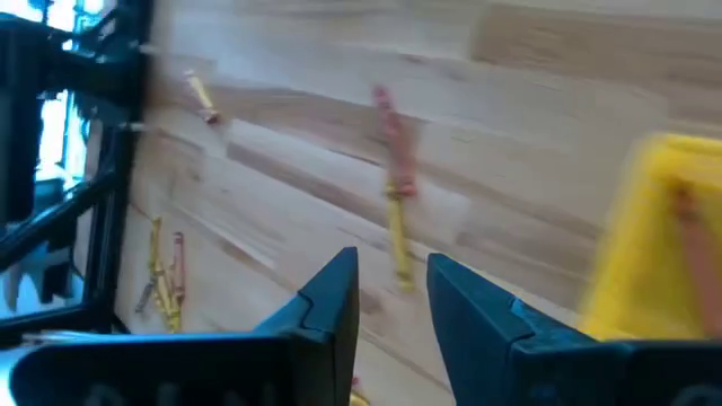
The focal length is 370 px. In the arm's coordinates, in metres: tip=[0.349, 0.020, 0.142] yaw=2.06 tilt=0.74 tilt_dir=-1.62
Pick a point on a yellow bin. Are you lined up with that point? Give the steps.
Yellow bin: pixel (637, 306)
Where the gripper would land if lowered straight down: (533, 232)
Error right in the picture: about 0.053 m
Error up in the picture: about -0.037 m
Picture right, in the arm's axes = (cos(yaw), sin(yaw)) = (cos(2.06), sin(2.06)) = (-0.470, 0.883)
Picture up, in the arm's axes = (-sin(yaw), cos(yaw)) = (-0.883, -0.470)
Move = error right * picture right + error up * picture up = 0.053 * (-0.470, 0.883) + (-0.037) * (-0.883, -0.470) = (0.008, 0.064) m
Goal = tip + move = (0.349, 0.020) + (0.008, 0.064) = (0.357, 0.084) m
Length of the move = sqrt(0.008^2 + 0.064^2) = 0.064 m
Lined up (within 0.02 m)? 0.064 >= 0.02, so no
